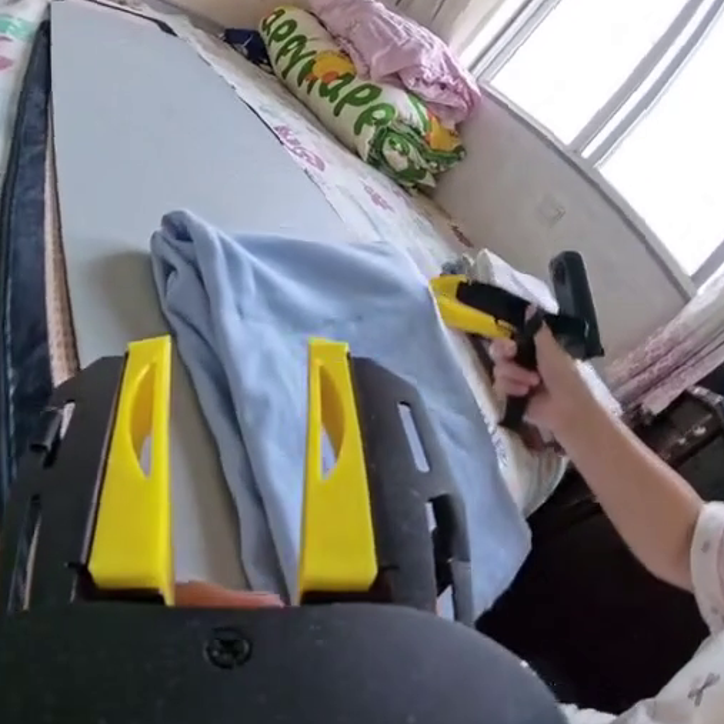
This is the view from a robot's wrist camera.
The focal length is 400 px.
Operator: how much farther is the point at <371, 46> compared to the point at <534, 493>
Measure in cm.
Robot: Around 66.7 centimeters.
Operator: If you stretched a string from the point at <534, 493> straight to the point at <371, 46>, how long would it be? Measure in cm.
Robot: Around 195.2 centimeters.
Operator: what depth is the point at <153, 90> at
Measure in cm.
Robot: Around 67.5 centimeters.
